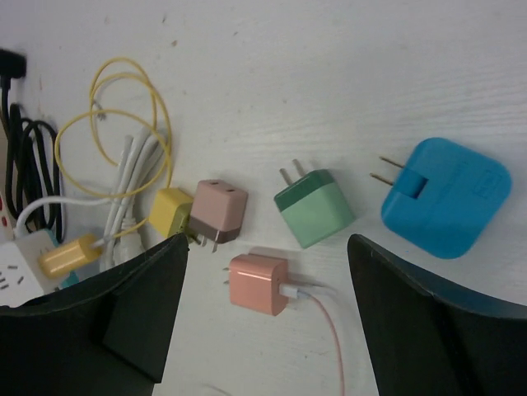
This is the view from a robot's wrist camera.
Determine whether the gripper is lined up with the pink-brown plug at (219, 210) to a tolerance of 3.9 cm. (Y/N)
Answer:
N.
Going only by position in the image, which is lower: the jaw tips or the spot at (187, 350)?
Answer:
In the image, the spot at (187, 350) appears lower than the jaw tips.
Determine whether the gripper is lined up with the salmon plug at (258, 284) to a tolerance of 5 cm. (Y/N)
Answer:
N.
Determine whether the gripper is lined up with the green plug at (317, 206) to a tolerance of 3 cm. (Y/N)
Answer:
N.
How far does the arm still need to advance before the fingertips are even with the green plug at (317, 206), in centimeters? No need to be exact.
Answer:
6 cm along the approach axis.
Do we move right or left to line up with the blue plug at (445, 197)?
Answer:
Pretty sure it's right.
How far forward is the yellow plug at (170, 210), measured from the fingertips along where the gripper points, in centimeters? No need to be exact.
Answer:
Something like 10 cm.
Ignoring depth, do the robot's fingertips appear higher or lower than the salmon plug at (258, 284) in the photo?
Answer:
The robot's fingertips are higher in the photo.
